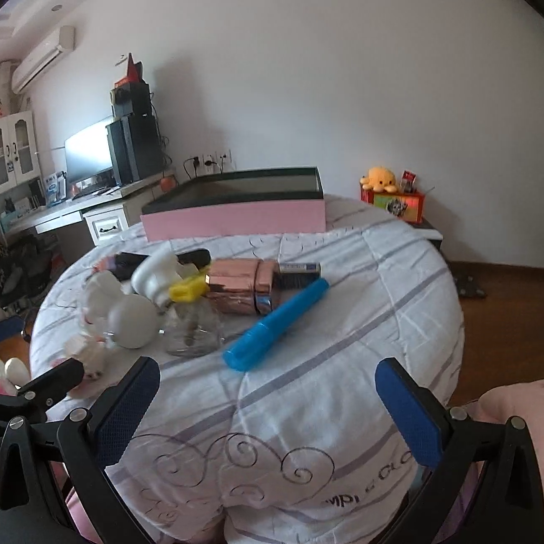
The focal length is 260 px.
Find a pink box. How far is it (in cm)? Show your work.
Pixel: (262, 216)
Edges: (232, 203), (234, 234)
Apparent size = √((234 − 232)² + (234 − 203)²) = 31 px
True size ≈ 4.5 cm
Distance = focal length × true size / apparent size = 260 × 4.5 / 31 = 37.7 cm
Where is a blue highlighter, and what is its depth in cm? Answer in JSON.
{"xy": [246, 354], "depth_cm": 15.7}
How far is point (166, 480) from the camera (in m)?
0.103
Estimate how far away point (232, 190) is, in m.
0.550
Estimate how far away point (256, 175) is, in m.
0.532
